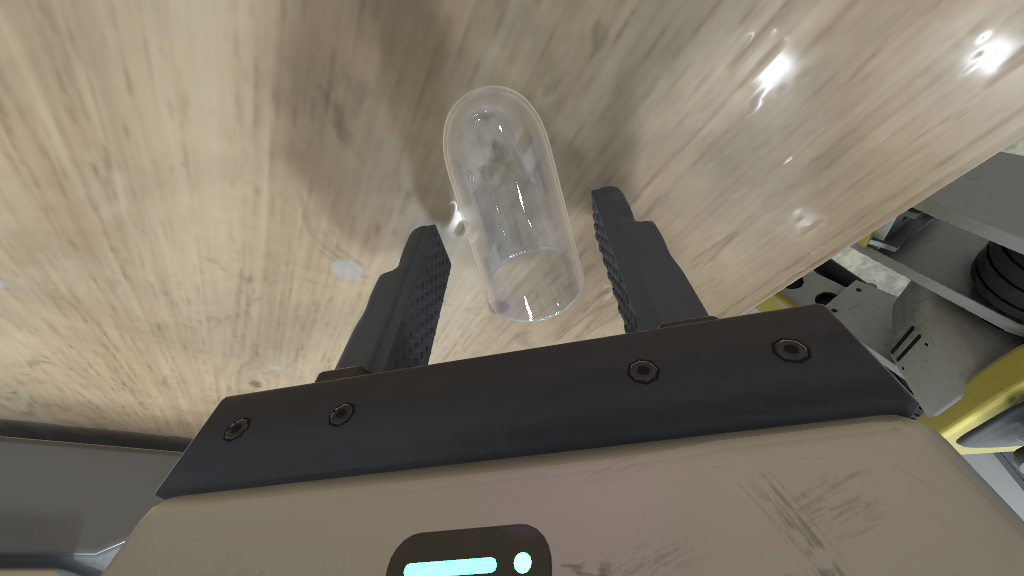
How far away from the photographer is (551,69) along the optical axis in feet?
0.39

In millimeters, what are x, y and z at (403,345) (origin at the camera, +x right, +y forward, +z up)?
(-29, 104, -15)

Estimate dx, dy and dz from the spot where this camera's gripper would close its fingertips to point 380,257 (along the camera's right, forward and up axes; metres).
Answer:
(-0.062, 0.025, -0.009)

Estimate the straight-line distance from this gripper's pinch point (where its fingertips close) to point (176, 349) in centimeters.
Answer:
22.0

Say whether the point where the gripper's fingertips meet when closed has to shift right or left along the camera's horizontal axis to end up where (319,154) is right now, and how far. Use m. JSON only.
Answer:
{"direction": "left", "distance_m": 0.069}

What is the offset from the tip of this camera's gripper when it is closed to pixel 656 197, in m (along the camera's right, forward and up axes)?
(0.057, 0.005, 0.014)

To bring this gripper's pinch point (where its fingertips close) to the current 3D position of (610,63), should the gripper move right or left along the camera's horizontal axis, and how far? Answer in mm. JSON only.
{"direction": "right", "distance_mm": 28}

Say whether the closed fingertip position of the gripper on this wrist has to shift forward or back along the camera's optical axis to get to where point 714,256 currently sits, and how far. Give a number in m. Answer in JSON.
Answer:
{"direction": "forward", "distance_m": 0.034}

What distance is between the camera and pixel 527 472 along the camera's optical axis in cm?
5.0

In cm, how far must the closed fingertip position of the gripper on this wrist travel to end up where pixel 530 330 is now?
9.0

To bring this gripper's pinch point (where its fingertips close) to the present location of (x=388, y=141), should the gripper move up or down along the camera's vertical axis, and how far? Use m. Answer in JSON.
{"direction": "up", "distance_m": 0.028}

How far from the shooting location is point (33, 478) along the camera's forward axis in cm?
27.3

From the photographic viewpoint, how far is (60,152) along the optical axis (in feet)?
0.43

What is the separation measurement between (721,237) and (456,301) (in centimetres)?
13.0

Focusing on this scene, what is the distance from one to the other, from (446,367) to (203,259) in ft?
0.54

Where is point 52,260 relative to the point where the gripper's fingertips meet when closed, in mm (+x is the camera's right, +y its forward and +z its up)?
(-202, 18, -11)

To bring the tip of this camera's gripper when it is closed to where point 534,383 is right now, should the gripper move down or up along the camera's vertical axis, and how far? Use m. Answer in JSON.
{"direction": "down", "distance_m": 0.038}

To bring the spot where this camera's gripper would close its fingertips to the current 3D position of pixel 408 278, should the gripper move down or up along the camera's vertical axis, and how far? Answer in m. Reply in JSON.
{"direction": "down", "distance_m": 0.020}

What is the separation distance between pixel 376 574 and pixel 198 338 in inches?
9.34

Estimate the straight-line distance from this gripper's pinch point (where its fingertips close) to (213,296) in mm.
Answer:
157
